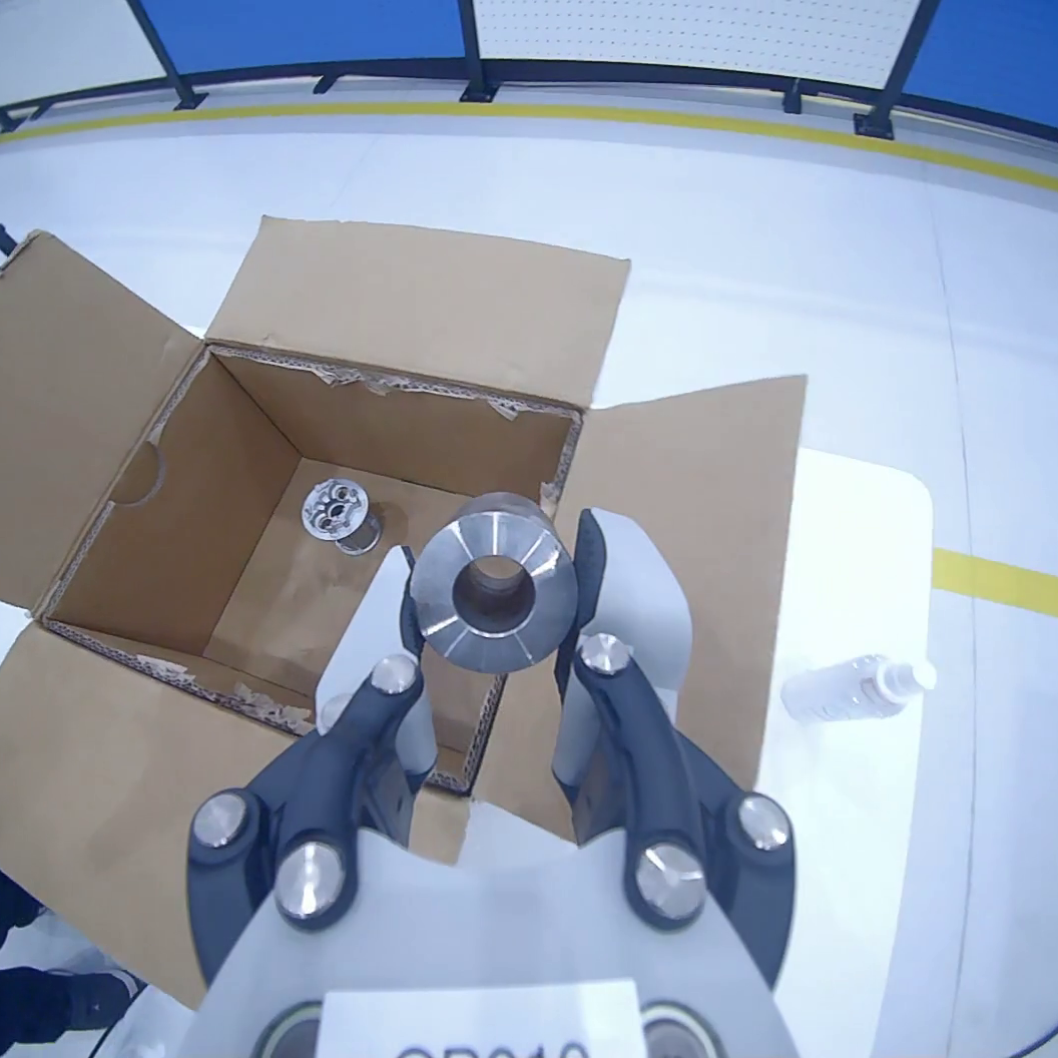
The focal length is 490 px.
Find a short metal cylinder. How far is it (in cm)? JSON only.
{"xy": [334, 512], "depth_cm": 42.4}
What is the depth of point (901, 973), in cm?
72.6
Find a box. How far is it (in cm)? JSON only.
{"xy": [98, 468], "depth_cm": 33.8}
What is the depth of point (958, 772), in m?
0.83
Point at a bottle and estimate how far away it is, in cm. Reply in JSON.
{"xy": [869, 684], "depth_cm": 28.6}
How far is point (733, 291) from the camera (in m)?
1.40
